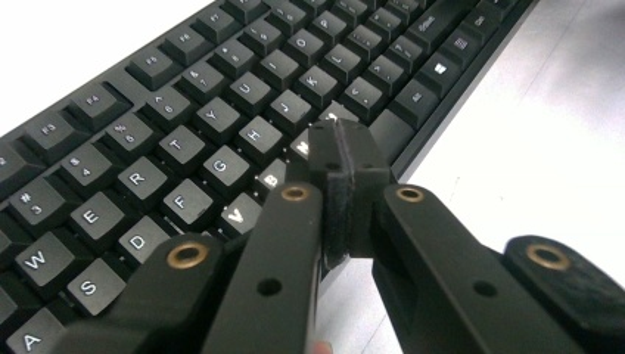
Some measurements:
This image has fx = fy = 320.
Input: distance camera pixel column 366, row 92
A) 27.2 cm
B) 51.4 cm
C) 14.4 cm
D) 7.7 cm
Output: C
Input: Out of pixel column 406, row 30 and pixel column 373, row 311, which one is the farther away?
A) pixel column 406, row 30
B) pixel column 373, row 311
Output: A
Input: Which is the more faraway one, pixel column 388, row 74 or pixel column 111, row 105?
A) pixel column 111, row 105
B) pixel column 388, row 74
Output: B
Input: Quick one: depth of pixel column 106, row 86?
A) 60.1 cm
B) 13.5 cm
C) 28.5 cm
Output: B
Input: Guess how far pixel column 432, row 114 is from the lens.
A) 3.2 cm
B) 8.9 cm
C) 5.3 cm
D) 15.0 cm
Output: D
